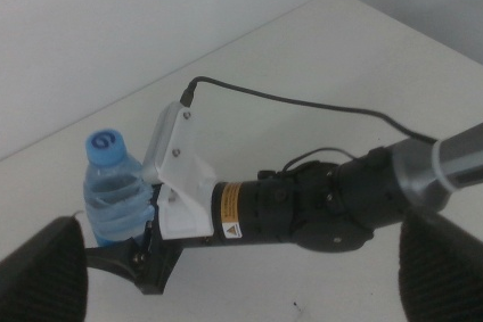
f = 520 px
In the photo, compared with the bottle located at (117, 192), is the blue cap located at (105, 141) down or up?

up

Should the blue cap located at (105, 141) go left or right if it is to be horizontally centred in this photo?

right

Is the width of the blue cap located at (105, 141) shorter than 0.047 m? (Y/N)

Y

